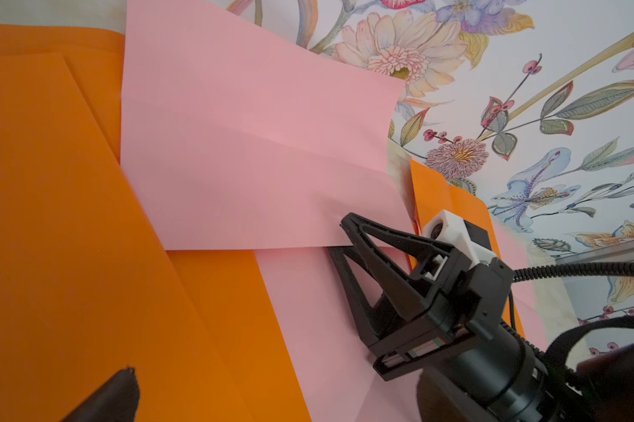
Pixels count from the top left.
How far forward must the end effector still travel before its fingertips draw even with the orange sheet at (31,295) (cm)? A rough figure will do.
approx. 4 cm
Tell me how much farther the gripper must advance to line up with the pink sheet at (255,123). In cm, please. A rough figure will do.
approx. 20 cm
how to center the jaws on the orange sheet at (31,295)? left or right, up or down, how much
In cm, please. A rough figure will do.
left 11 cm, then up 0 cm
Compared with the jaws, is the pink sheet at (255,123) on the left or the right?
left
